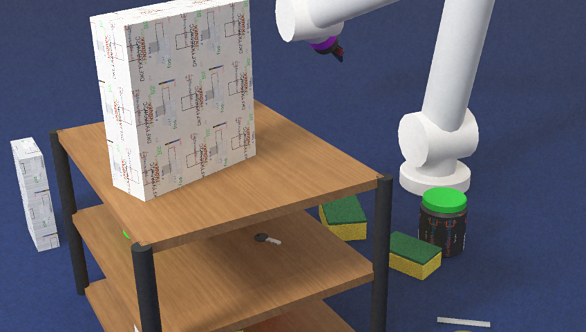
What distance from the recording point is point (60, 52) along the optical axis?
242.9cm

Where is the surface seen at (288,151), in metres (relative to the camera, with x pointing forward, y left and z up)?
(0.889, 0.006, 0.018)

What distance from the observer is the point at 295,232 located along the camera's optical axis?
3.148 feet

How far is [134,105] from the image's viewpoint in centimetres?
71.9

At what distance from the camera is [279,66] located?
2229mm

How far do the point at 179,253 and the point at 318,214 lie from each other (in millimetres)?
440

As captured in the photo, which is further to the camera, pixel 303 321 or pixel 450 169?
pixel 450 169

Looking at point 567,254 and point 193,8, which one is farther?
point 567,254

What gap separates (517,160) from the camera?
1.516m

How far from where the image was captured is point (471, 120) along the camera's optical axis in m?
1.344

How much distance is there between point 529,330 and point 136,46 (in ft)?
2.217

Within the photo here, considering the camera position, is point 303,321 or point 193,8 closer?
point 193,8

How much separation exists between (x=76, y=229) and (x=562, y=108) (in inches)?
52.46

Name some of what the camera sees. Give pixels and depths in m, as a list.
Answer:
- key [265,238]: 0.941 m
- box [175,92]: 0.754 m
- sponge [413,256]: 1.100 m

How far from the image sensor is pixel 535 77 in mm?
2066

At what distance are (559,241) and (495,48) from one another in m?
1.317

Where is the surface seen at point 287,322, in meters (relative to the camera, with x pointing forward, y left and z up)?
(0.986, 0.007, -0.226)

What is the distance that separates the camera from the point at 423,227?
3.785ft
